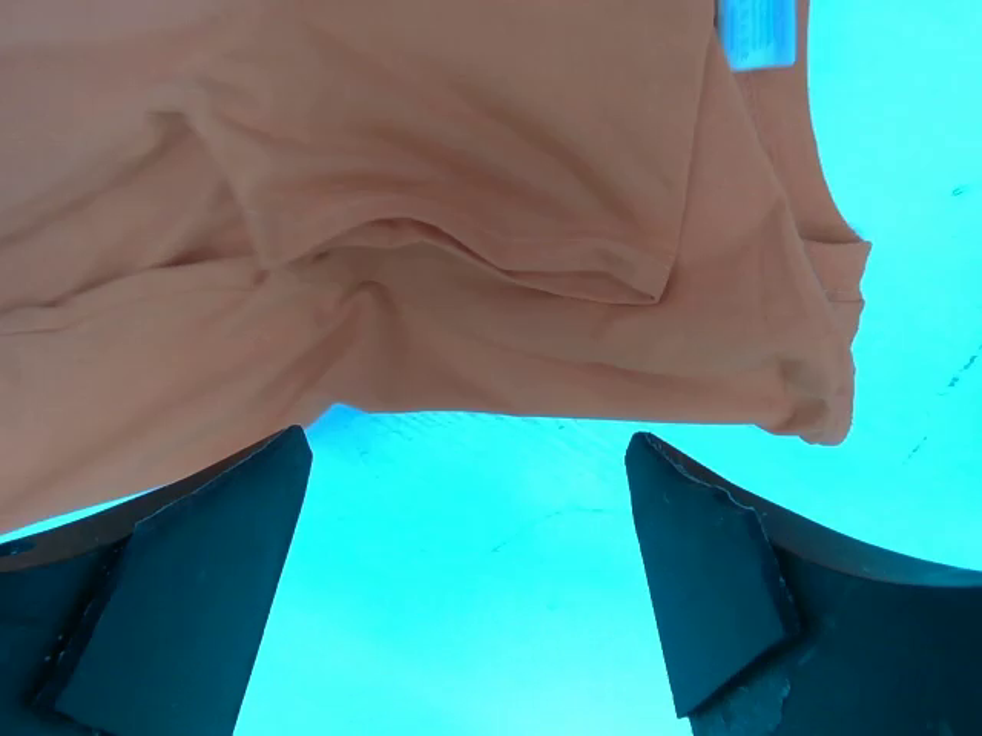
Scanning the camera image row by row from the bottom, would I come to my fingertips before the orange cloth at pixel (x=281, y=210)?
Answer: yes
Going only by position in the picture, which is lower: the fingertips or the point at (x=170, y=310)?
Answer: the fingertips
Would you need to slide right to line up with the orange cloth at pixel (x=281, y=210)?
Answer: no
